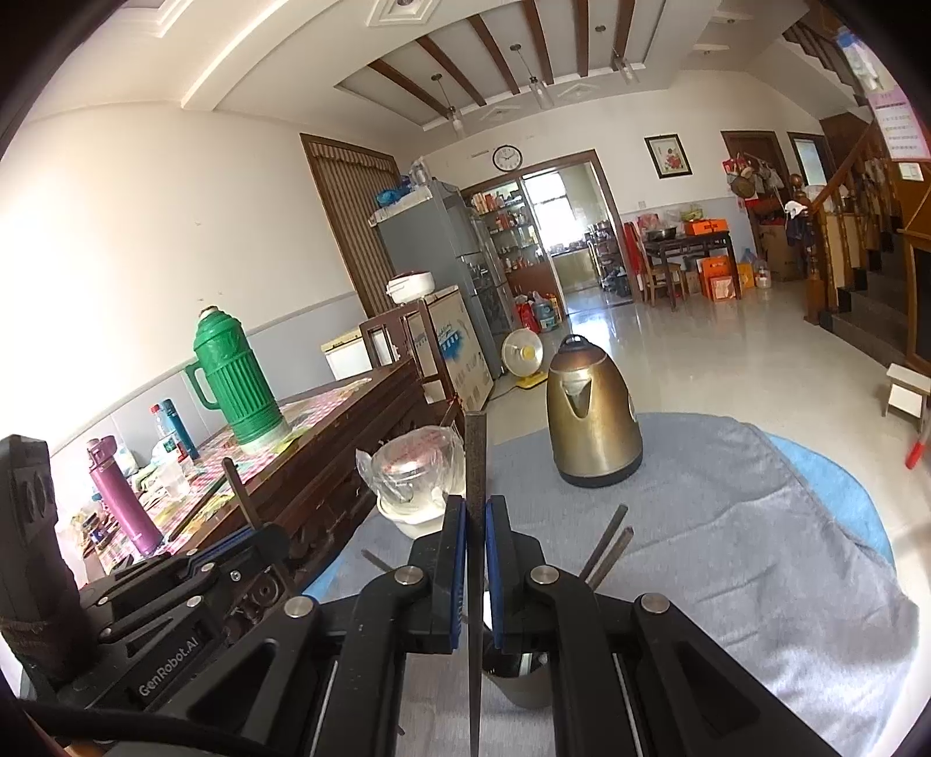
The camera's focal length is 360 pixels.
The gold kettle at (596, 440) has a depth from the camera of 52.1 cm.
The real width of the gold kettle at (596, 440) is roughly 13.8 cm.
